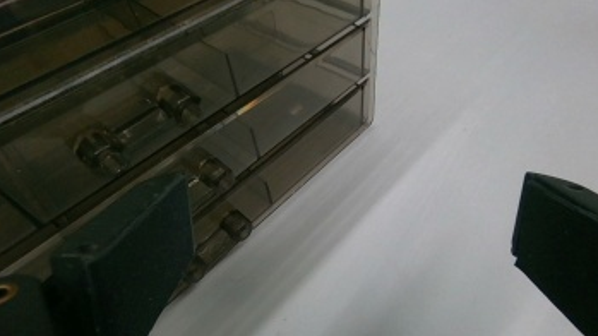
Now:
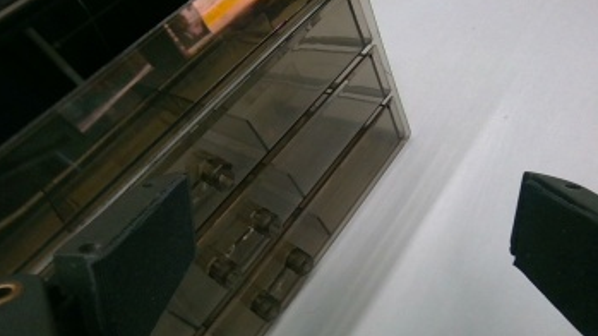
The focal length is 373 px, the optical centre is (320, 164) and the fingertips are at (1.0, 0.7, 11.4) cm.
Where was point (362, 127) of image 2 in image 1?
[331, 102]
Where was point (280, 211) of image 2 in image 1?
[233, 166]
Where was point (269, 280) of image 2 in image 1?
[200, 238]
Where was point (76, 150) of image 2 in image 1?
out of view
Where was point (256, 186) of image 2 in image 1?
[213, 132]
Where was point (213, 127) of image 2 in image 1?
[178, 54]
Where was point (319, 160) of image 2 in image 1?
[283, 123]
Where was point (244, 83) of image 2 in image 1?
[231, 13]
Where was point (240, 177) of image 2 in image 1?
[202, 117]
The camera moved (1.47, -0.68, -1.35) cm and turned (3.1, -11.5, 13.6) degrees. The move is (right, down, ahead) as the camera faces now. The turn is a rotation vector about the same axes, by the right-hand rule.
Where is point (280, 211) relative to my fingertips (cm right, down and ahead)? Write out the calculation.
In image 1: (233, 166)
Lens distortion: small
With the camera's turn undone = (233, 166) rotated by (-3.1, 11.5, -13.6) degrees = (314, 197)
Parallax in x = 314 - 280 = 34 px
Pixels from centre = 314 - 320 = -6 px
Depth = (focal length · move right - pixels from centre · move ahead) / parallax = (373 · 1.47 - (-6) · (-1.35)) / 34 = (548.31 - 8.1) / 34 = 540.21 / 34 = 15.9 cm
Right of the camera = (x - centre x) · depth / focal length = (280 - 320) · 15.9 / 373 = -1.7 cm
Down from the camera = (y - centre y) · depth / focal length = (211 - 164) · 15.9 / 373 = 2.0 cm
From the fingertips = (right, down, depth) - fingertips = (-1.7, 2.0, 15.9) - (1.0, 0.7, 11.4) = (-2.7, 1.3, 4.5) cm
If I closed now, would that point be between the fingertips? no
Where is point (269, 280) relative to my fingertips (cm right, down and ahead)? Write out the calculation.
In image 1: (200, 238)
Lens distortion: small
With the camera's turn undone = (200, 238) rotated by (-3.1, 11.5, -13.6) degrees = (299, 273)
Parallax in x = 299 - 269 = 30 px
Pixels from centre = 299 - 320 = -21 px
Depth = (focal length · move right - pixels from centre · move ahead) / parallax = (373 · 1.47 - (-21) · (-1.35)) / 30 = (548.31 - 28.35) / 30 = 519.96 / 30 = 17.3 cm
Right of the camera = (x - centre x) · depth / focal length = (269 - 320) · 17.3 / 373 = -2.4 cm
Down from the camera = (y - centre y) · depth / focal length = (280 - 164) · 17.3 / 373 = 5.4 cm
From the fingertips = (right, down, depth) - fingertips = (-2.4, 5.4, 17.3) - (1.0, 0.7, 11.4) = (-3.4, 4.7, 5.9) cm
If I closed now, would that point be between the fingertips? no
